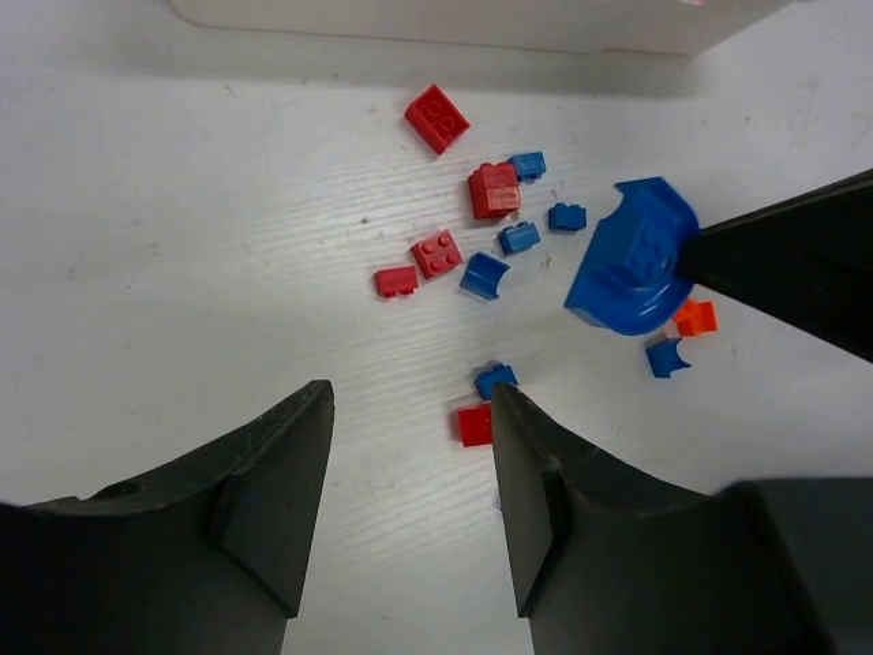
Q1. Going 30 centimetres along the direction the fingers point: short of the small blue brick at column 566, row 217 still? (Y/N)
A1. N

Q2. Estimate how far the orange brick at column 696, row 318 sits to the left or right of the gripper tips. (in cm)
A2. 13.7 centimetres to the right

Q3. Distance the end effector must still advance to come level with the orange brick at column 696, row 318 (cm)?
A3. ~9.5 centimetres

Q4. What about the lone red brick at column 437, row 119, within 30 centimetres of the jaw tips? (Y/N)
A4. Y

Q5. Would the hand remain short of the chunkier red brick at column 494, row 188 following a 6 centimetres forward move along its axis? (Y/N)
A5. Y

Q6. Is the small red brick at column 474, row 427 to the gripper's left or to its right?
A6. right

